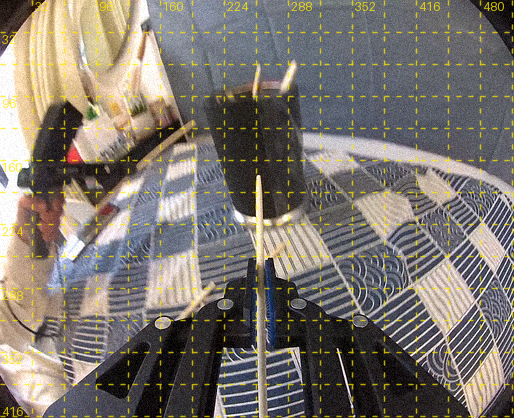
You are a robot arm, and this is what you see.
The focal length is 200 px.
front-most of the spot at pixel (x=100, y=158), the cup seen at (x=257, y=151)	The cup seen at (x=257, y=151).
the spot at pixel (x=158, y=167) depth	486 mm.
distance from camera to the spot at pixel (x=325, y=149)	389 mm.
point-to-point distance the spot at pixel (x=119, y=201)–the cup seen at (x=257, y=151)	390 mm.
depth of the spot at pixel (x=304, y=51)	315 mm.
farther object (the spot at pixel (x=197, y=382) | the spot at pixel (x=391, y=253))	The spot at pixel (x=391, y=253).
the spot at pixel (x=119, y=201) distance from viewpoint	399 mm.
